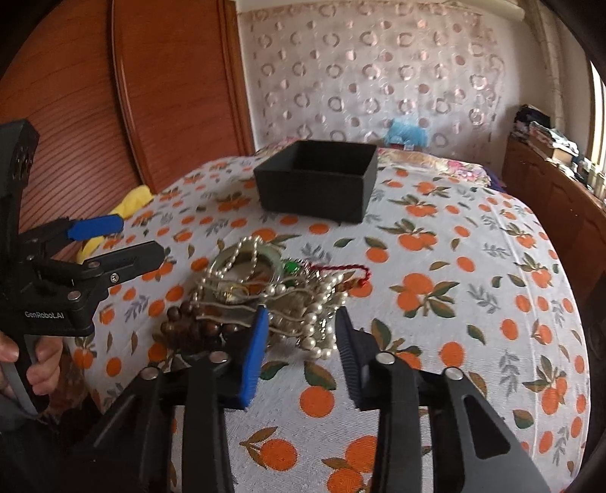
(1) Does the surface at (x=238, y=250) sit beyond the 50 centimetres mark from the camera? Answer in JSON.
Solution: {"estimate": false}
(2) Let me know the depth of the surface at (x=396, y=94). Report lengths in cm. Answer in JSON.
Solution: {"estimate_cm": 150.0}
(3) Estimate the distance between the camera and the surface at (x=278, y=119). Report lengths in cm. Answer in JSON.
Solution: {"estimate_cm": 201.1}
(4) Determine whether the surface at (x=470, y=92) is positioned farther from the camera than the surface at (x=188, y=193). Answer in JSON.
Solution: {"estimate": true}
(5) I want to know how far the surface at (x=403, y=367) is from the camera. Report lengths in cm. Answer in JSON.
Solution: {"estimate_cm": 6.8}
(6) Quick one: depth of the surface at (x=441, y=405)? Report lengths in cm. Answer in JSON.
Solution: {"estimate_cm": 5.4}
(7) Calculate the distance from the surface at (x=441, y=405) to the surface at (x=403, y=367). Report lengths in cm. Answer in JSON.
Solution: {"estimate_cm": 2.0}
